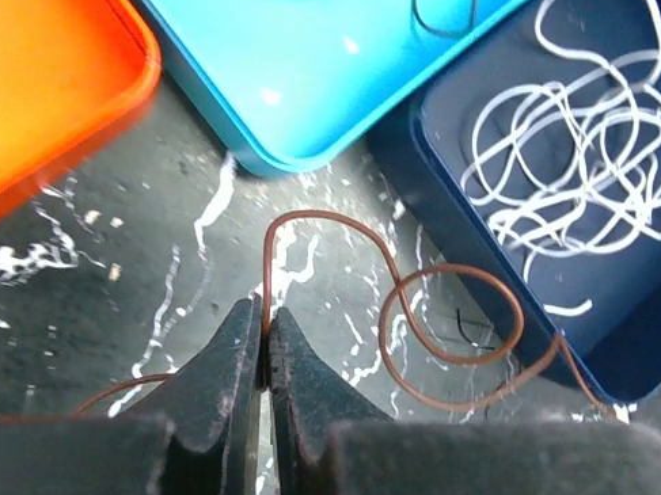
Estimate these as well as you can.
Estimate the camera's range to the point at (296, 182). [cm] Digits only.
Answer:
29.7
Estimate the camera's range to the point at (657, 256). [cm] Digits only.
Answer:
35.7
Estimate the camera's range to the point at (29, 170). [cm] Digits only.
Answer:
21.5
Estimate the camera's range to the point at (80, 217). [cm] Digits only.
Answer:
26.8
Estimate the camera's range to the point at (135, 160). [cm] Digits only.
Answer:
27.3
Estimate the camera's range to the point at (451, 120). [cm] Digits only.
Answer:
31.4
